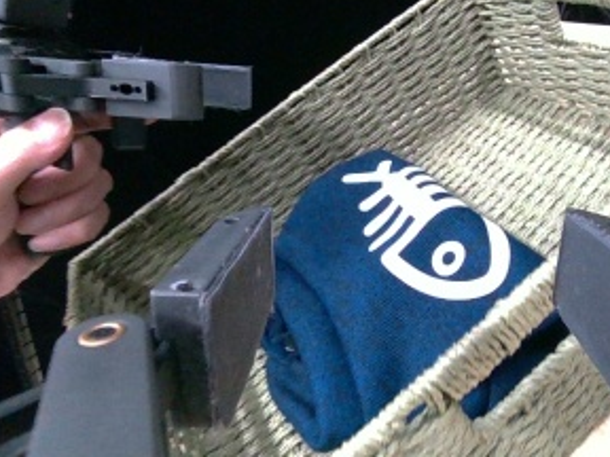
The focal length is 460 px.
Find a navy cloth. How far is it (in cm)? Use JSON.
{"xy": [388, 309], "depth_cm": 26.1}
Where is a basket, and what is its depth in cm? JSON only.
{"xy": [431, 394], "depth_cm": 14.6}
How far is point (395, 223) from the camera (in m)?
0.30
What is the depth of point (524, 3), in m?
0.35
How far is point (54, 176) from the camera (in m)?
0.25
